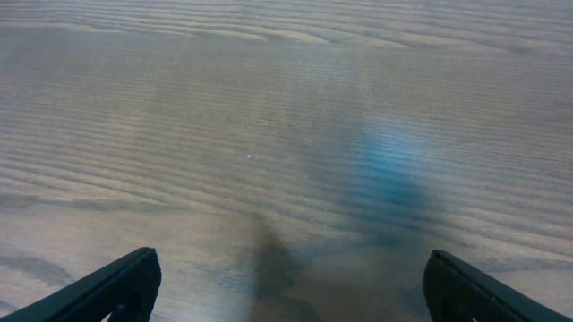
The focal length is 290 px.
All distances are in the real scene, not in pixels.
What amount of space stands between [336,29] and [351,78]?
2.70 inches

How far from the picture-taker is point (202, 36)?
29.7cm

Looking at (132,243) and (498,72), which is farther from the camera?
(498,72)

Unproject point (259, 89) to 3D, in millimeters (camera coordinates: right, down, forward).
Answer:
(-25, -62, 253)

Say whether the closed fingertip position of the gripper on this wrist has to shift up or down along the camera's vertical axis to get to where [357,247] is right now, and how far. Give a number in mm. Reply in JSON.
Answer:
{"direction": "down", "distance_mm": 20}

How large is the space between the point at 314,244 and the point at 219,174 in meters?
0.09

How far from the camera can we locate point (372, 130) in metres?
0.22

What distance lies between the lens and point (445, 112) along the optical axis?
0.23 meters

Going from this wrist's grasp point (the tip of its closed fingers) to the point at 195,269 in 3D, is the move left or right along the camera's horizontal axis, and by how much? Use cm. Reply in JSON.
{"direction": "left", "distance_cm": 5.7}

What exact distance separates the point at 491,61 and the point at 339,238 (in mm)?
207

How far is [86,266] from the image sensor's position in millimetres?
188

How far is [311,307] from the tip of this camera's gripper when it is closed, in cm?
8.8

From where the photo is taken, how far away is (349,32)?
0.925 ft

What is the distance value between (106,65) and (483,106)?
343mm

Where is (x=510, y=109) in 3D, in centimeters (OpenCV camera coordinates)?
(17.2, -4.0, 22.3)

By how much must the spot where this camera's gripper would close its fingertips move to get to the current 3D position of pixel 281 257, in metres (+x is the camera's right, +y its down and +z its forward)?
(-0.003, 0.026, 0.086)

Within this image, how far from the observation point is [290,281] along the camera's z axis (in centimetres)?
17.4

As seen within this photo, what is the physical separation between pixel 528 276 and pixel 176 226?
217 millimetres

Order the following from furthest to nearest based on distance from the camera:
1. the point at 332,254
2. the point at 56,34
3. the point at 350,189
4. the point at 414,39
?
the point at 56,34
the point at 414,39
the point at 350,189
the point at 332,254

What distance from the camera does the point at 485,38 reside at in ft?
0.86

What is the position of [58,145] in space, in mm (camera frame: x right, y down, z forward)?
(-192, -13, 240)

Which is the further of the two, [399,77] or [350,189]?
[399,77]

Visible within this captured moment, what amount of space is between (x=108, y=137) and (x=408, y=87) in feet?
0.83

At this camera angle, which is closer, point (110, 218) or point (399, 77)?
point (110, 218)

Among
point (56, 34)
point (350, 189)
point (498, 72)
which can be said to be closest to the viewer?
point (350, 189)

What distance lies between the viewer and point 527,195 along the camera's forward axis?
0.19m

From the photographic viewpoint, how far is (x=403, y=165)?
0.21m
